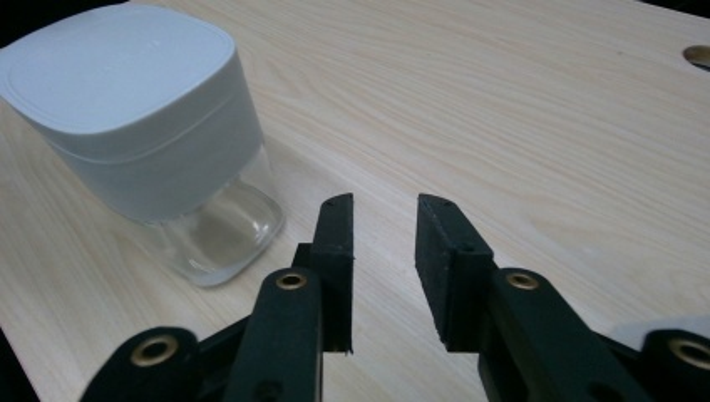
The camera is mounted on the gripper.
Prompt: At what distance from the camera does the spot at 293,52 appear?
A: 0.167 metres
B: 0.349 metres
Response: B: 0.349 metres

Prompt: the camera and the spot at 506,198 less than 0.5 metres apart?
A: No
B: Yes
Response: B: Yes

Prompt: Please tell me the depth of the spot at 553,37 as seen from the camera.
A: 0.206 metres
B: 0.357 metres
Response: B: 0.357 metres

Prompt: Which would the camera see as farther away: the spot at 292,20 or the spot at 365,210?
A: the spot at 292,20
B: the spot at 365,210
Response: A: the spot at 292,20

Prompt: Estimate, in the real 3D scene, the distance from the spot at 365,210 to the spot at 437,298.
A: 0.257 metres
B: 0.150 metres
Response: B: 0.150 metres

